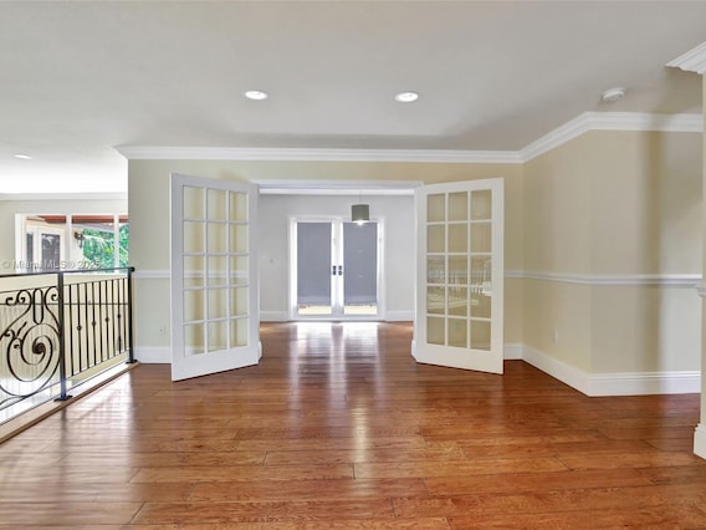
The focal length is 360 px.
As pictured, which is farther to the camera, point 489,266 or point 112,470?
point 489,266

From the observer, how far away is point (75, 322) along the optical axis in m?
6.42

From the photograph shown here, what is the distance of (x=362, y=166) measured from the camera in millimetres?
4003

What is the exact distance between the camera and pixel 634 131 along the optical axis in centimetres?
310

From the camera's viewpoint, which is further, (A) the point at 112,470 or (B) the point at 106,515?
(A) the point at 112,470

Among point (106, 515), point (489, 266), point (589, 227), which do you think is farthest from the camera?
point (489, 266)

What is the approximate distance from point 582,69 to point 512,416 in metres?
2.39

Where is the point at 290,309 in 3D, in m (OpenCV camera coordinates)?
(-1.19, 0.82, 6.64)

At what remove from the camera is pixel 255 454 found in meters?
2.10

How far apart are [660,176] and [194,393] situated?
4374 millimetres

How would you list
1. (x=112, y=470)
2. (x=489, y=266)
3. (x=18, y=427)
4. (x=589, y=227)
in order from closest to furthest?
(x=112, y=470) → (x=18, y=427) → (x=589, y=227) → (x=489, y=266)

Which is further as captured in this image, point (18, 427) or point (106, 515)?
point (18, 427)

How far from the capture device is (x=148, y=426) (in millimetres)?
2436

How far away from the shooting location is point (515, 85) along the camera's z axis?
8.28ft

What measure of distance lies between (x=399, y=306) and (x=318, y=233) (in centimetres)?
208

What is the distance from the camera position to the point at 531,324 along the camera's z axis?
4022 millimetres

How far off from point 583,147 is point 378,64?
207 cm

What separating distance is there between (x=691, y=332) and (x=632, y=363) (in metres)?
0.59

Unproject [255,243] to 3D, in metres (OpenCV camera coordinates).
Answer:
(-1.08, -0.24, 3.91)

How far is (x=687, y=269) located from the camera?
10.3 ft

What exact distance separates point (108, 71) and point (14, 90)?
85 centimetres

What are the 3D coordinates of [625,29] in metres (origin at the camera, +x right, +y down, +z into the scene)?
(1.42, -1.23, 1.93)

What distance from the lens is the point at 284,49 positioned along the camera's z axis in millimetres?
2030
